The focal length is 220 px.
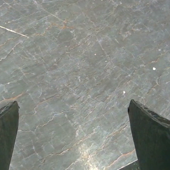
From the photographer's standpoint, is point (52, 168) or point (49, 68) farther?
point (49, 68)

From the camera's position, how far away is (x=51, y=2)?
464 mm

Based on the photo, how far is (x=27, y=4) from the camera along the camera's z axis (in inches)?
17.52

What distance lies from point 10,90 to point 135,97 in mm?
241

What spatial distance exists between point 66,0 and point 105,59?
0.161m

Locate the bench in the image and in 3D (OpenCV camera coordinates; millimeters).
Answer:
(61, 54), at (-47, -60, 427)

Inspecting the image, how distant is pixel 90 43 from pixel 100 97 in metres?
0.120

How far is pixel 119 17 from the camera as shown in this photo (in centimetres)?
50.5

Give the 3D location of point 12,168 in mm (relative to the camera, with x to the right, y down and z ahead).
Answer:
(-113, 130, 334)

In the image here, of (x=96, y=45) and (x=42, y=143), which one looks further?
(x=96, y=45)

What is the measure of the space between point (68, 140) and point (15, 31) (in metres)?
0.232

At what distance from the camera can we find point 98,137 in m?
0.391

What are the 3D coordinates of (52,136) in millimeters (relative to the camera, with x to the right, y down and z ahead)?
(-55, 88, 368)

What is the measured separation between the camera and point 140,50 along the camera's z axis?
1.595 feet

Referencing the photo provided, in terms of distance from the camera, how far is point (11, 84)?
14.89 inches

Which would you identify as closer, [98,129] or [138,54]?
[98,129]

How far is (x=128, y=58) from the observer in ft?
1.542

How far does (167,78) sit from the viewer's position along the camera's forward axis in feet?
1.576
